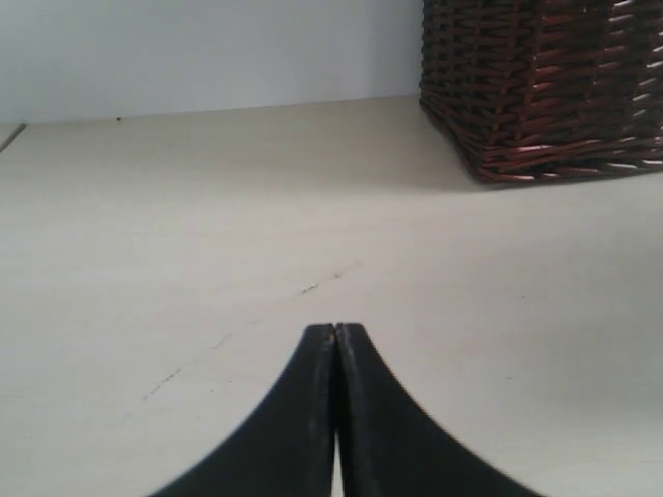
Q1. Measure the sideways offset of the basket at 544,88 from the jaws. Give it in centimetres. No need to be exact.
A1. For the basket at 544,88: 17 centimetres to the right.

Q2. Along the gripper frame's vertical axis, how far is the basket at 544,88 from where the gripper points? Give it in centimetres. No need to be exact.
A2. The up/down move of the end effector in its own frame that lines it up with the basket at 544,88 is 3 centimetres up.

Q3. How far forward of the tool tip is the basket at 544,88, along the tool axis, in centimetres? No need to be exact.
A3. Approx. 33 centimetres.

